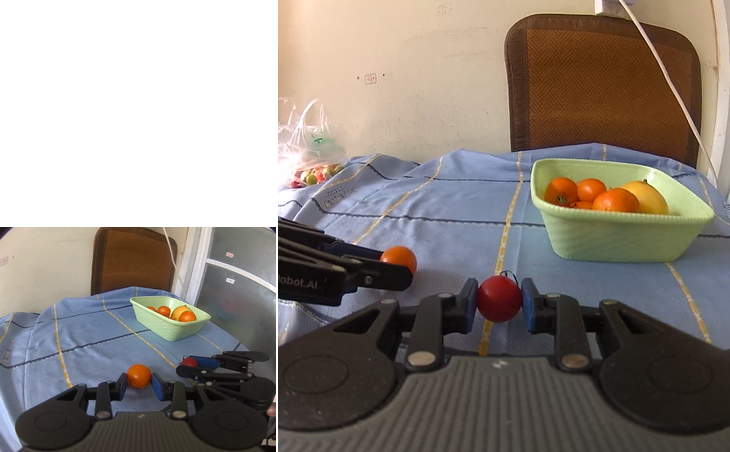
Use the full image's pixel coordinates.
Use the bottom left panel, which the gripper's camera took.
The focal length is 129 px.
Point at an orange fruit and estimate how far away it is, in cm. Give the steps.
Location: (139, 375)
Endpoints: (139, 364), (139, 388)
Apparent span = 388 − 364 = 24 px
True span ≈ 2.7 cm
Depth = focal length × true span ÷ apparent span = 129 × 2.7 ÷ 24 = 14.5 cm
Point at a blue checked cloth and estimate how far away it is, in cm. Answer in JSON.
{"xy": [77, 330], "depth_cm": 24.8}
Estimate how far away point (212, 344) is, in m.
0.287
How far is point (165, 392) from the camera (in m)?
0.099
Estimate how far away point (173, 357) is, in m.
0.220
